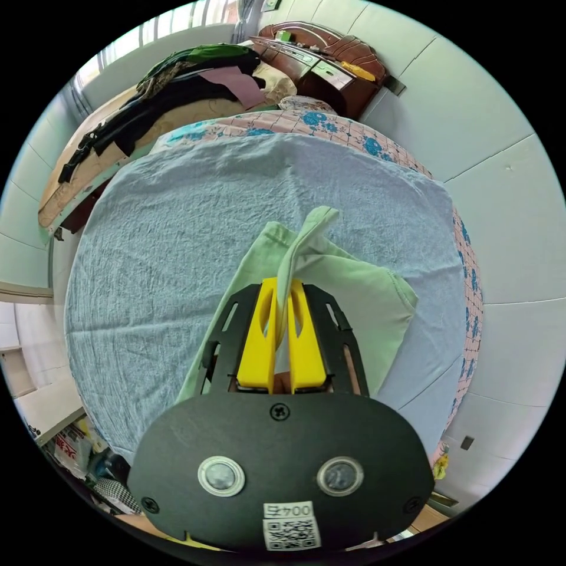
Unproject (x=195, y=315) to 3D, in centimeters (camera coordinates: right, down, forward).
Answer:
(-11.0, 3.4, 18.4)

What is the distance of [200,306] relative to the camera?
0.18 m

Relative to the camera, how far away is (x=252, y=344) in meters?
0.07

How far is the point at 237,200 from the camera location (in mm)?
203

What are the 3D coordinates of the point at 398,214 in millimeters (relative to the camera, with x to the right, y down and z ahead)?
(226, -144, 265)

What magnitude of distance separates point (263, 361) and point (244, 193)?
0.22 m

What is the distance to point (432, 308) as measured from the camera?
26.8cm

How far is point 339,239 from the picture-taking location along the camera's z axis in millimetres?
228

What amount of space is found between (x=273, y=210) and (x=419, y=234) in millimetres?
315

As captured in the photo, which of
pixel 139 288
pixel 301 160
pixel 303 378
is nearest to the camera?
pixel 303 378

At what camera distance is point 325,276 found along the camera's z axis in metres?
0.20

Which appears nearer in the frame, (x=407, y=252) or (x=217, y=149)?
(x=217, y=149)

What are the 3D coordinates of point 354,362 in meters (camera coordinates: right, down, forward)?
(0.032, 0.034, 0.067)

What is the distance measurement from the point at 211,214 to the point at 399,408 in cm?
48.9

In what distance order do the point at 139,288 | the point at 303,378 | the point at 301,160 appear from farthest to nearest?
the point at 301,160, the point at 139,288, the point at 303,378

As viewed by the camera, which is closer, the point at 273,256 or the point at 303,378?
the point at 303,378

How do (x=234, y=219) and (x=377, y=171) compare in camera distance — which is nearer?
(x=234, y=219)

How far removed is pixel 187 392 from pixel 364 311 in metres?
0.25

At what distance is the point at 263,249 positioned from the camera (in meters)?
0.19

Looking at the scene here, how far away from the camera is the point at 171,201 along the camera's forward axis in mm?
186

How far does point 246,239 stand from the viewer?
19.9cm

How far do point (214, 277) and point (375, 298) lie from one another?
0.701 feet

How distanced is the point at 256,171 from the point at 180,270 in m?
0.18
